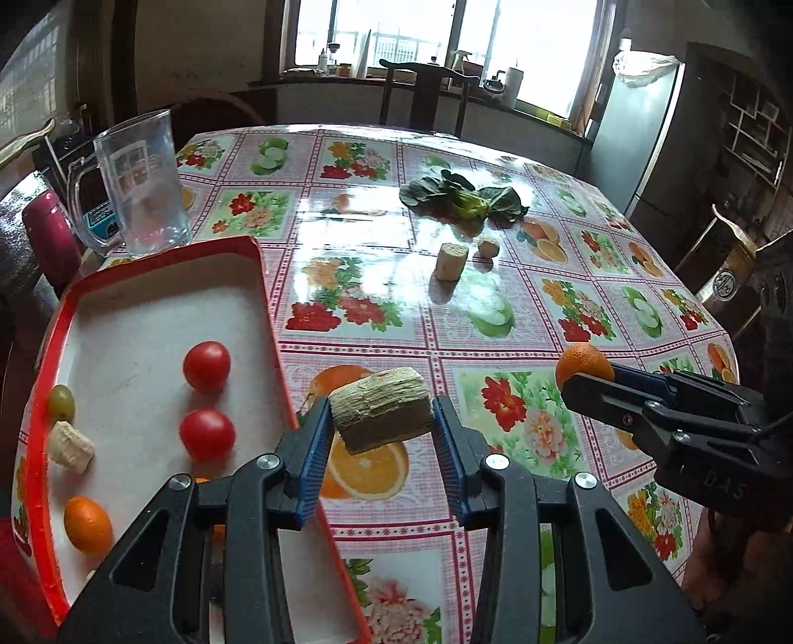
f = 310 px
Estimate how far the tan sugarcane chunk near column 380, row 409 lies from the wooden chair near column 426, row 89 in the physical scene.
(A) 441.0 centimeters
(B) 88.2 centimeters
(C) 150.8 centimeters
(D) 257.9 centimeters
(C) 150.8 centimeters
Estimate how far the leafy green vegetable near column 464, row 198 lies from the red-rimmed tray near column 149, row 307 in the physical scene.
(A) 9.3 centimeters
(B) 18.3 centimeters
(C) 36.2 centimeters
(C) 36.2 centimeters
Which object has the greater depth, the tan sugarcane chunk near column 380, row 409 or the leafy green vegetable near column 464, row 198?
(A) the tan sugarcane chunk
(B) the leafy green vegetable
(B) the leafy green vegetable
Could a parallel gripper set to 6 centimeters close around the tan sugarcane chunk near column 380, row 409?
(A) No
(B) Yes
(B) Yes
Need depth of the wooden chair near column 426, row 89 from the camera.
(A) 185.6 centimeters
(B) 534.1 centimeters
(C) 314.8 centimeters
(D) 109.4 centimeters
(D) 109.4 centimeters
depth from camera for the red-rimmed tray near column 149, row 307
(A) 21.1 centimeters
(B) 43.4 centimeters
(A) 21.1 centimeters
